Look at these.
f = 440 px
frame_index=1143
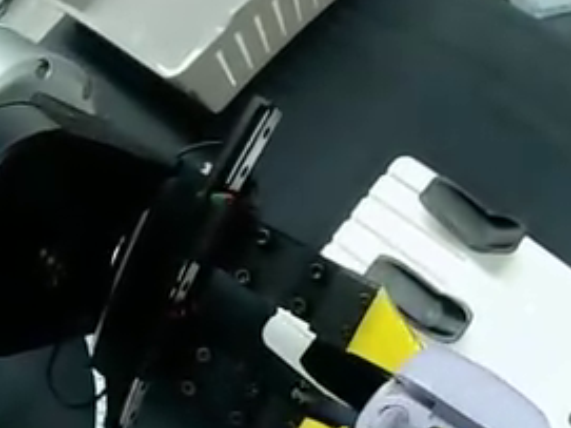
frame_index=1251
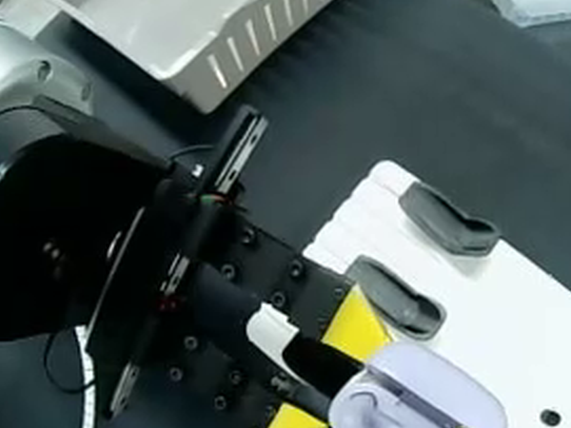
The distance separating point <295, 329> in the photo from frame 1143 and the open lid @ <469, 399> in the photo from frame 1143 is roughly 7.6 in.
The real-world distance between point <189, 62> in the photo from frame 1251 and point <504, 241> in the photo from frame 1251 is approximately 10.2 in.
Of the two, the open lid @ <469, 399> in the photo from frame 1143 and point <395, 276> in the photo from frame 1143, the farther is point <395, 276> in the photo from frame 1143.
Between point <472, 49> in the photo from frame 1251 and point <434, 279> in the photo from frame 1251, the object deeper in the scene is point <472, 49> in the photo from frame 1251.
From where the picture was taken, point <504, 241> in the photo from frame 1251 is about 11.1 in away.
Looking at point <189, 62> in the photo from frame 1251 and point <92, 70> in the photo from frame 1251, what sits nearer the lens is point <189, 62> in the photo from frame 1251.
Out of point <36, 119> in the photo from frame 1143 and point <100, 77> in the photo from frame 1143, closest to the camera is point <36, 119> in the photo from frame 1143.
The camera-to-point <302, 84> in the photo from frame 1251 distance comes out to 14.4 in.
